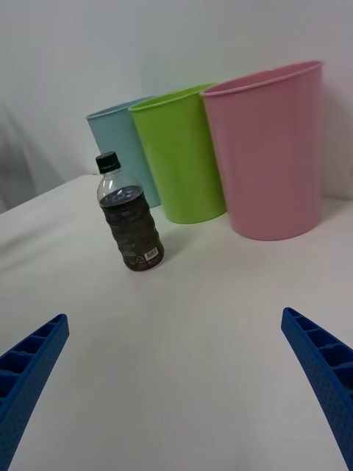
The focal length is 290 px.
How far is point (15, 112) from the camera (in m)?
1.283
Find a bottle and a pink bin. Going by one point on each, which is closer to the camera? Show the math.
Bottle: at (124, 204), depth ≈ 40.3 cm
Pink bin: at (266, 141), depth ≈ 36.4 cm
Comparison: 36.4 < 40.3
Closer: pink bin
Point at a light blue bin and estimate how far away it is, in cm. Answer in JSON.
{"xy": [118, 129], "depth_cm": 57.4}
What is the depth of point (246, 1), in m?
0.444
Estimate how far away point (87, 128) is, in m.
0.942
